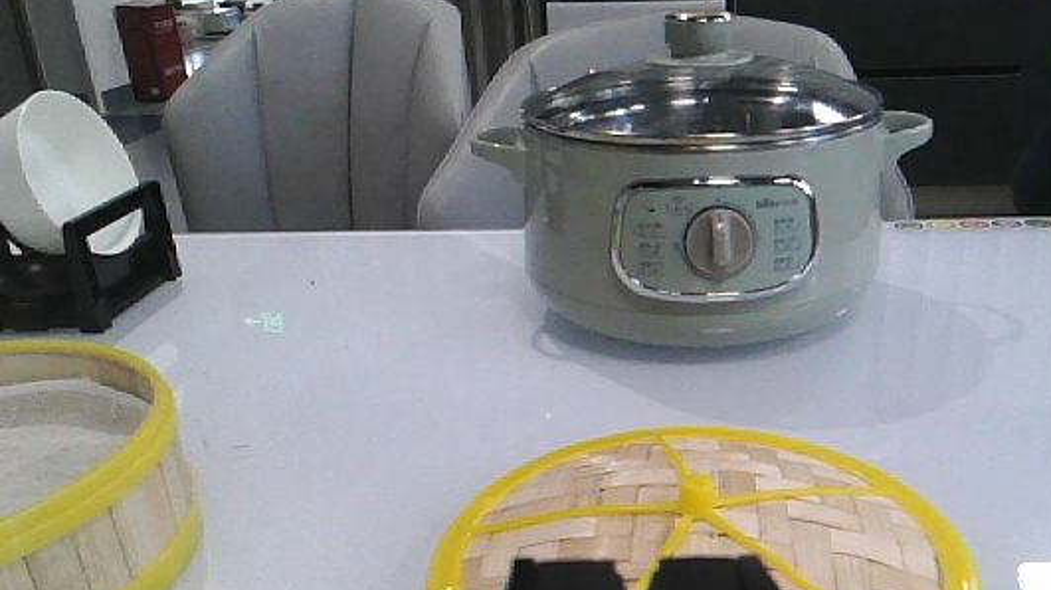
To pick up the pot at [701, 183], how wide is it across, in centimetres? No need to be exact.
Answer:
25 centimetres
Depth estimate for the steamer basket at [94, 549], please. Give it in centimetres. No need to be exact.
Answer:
38 centimetres
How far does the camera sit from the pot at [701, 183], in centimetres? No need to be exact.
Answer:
55 centimetres
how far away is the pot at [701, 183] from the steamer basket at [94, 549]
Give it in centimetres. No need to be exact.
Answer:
35 centimetres
